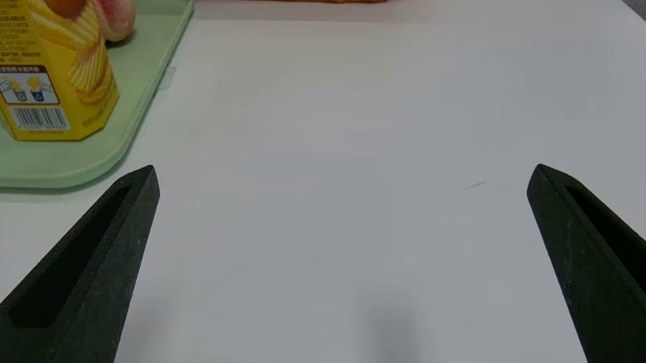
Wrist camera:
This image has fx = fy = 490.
Tell me whether point [548, 65] is closer to the camera than the chip box at pixel [20, 27].
a) No b) Yes
a)
How far away does point [203, 264] sit from the point where this was shot?
a) 8.7 inches b) 6.1 inches
a)
Given 9.8 inches, is point [523, 24] nearer the camera than that?
a) Yes b) No
b)
how far point [467, 10] from the chip box at pixel [20, 27]
a) 7.6 inches b) 14.7 inches
b)
